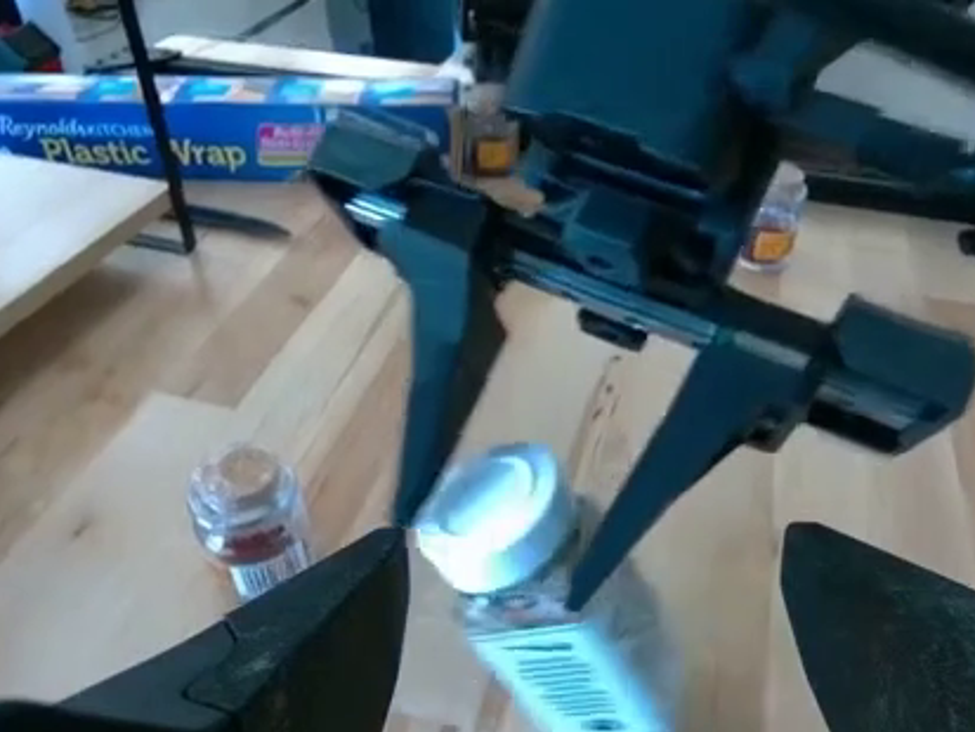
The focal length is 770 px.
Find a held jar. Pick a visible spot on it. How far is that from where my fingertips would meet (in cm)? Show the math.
Where the fingertips would meet: at (591, 564), depth ≈ 11.0 cm
Held jar: at (244, 513), depth ≈ 26.9 cm
Ahead = object depth - fingertip depth = 26.9 - 11.0 = 15.9 cm
Right of the fingertips ≈ -10.7 cm
Down from the fingertips ≈ 1.0 cm
Distance = √(ahead² + right² + down²) = √(15.9² + (-10.7)² + 1.0²) = 19.2 cm
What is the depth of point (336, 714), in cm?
7.8
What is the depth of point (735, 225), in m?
0.188
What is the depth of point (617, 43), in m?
0.146
